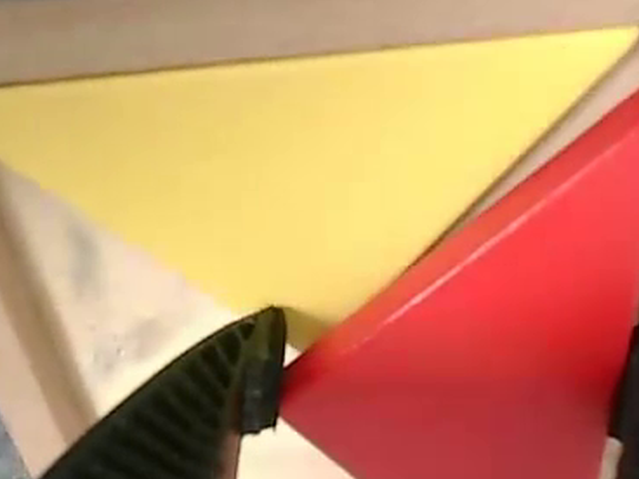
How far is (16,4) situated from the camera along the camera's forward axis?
111 millimetres

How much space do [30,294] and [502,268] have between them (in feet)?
0.271

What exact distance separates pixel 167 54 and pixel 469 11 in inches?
1.66

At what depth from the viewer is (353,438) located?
12.4 centimetres

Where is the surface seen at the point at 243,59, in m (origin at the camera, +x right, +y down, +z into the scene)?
(-0.011, -0.025, 0.109)

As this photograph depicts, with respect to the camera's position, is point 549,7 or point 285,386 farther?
point 285,386

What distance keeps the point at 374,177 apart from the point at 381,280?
1.8cm

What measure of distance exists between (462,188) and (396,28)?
2.6 cm

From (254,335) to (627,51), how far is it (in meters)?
0.067

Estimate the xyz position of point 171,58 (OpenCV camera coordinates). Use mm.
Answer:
(-21, -26, 111)

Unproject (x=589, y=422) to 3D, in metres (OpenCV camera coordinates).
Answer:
(0.042, 0.029, 0.122)

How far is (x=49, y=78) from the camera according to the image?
115mm

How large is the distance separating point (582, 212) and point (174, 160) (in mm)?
60

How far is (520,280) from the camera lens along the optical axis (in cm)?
11.0

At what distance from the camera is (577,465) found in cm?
12.6

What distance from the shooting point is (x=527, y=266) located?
10.9 centimetres

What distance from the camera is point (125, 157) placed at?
12.0 centimetres

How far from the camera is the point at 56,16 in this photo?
11.1 cm

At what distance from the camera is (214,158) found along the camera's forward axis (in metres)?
0.118

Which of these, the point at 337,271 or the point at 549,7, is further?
the point at 337,271
